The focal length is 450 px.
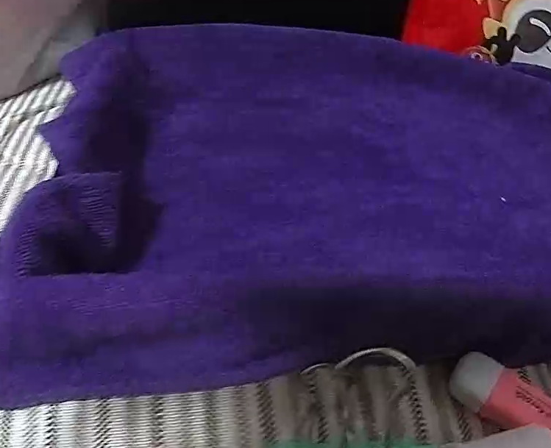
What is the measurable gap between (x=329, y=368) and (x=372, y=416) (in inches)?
0.78

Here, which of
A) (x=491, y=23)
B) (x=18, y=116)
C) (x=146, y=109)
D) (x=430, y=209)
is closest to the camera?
(x=430, y=209)

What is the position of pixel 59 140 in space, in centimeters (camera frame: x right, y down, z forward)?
(-7.5, -3.4, 14.8)

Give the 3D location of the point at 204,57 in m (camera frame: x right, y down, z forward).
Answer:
(-0.039, -0.100, 0.253)

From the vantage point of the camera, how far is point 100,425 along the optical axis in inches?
4.41

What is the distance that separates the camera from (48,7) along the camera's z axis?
24.4cm

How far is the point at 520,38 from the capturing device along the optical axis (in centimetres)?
29.0

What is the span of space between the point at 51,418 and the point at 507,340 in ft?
0.472

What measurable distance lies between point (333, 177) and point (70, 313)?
0.133m

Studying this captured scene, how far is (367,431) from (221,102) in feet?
0.613

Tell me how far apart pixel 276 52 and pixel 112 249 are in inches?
6.82

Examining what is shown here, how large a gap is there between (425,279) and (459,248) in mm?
72

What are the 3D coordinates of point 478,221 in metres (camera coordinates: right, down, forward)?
(0.093, -0.005, 0.194)

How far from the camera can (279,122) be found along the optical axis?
23.3 centimetres

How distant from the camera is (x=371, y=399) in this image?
0.128m

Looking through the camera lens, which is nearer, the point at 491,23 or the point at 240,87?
the point at 240,87

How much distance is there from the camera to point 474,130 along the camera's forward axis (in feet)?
0.870

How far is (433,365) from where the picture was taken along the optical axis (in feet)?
0.454

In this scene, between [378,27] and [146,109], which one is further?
[378,27]

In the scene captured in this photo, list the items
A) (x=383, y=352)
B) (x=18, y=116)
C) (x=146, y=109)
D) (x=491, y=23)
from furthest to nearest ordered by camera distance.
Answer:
(x=491, y=23) → (x=18, y=116) → (x=146, y=109) → (x=383, y=352)

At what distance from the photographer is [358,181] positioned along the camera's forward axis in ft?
0.663

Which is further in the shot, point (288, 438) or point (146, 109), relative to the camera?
point (146, 109)

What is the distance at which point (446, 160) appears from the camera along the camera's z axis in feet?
0.754
